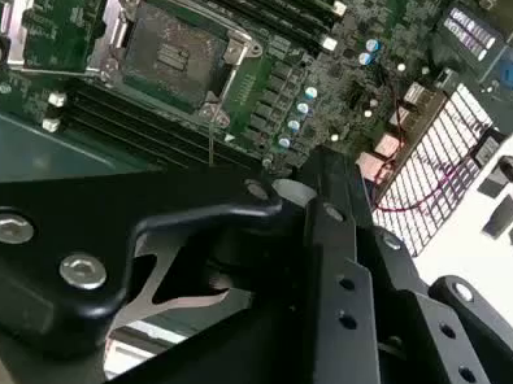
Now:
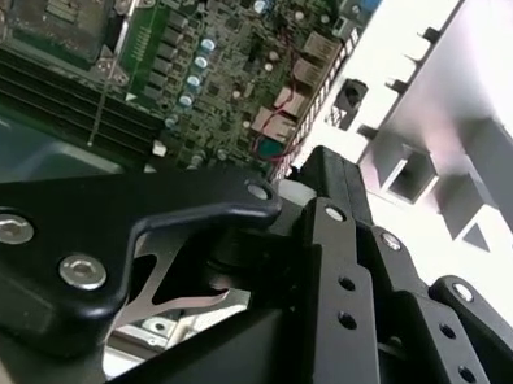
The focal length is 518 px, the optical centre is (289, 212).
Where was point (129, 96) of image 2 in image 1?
[228, 137]
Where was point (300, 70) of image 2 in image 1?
[400, 117]
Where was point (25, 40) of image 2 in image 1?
[135, 86]
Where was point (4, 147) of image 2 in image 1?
hidden
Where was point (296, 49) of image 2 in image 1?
[397, 98]
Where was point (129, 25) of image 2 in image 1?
[236, 73]
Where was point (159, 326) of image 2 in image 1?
hidden
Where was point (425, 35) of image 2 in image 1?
hidden
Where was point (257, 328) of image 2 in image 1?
on the gripper
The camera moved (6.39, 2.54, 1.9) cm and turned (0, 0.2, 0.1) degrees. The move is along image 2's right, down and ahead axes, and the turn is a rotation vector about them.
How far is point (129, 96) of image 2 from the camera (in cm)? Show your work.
Same point in image 1: (228, 137)
Lens distortion: small
Corrected for the turn = (228, 137) rotated by (0, -0.2, -0.1) degrees = (226, 137)
Disparity in x = 226 - 129 = 97 px
Pixels from centre = 226 - 289 = -63 px
Depth = (focal length * move right - pixels from centre * move ahead) / disparity = (518 * 6.39 - (-63) * 1.9) / 97 = (3310.02 - (-119.7)) / 97 = 3429.72 / 97 = 35.4 cm
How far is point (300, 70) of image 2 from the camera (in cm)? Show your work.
Same point in image 1: (400, 117)
Lens distortion: small
Corrected for the turn = (400, 117) rotated by (0, -0.2, -0.1) degrees = (398, 117)
Disparity in x = 398 - 300 = 98 px
Pixels from centre = 398 - 289 = 109 px
Depth = (focal length * move right - pixels from centre * move ahead) / disparity = (518 * 6.39 - 109 * 1.9) / 98 = (3310.02 - 207.1) / 98 = 3102.92 / 98 = 31.7 cm
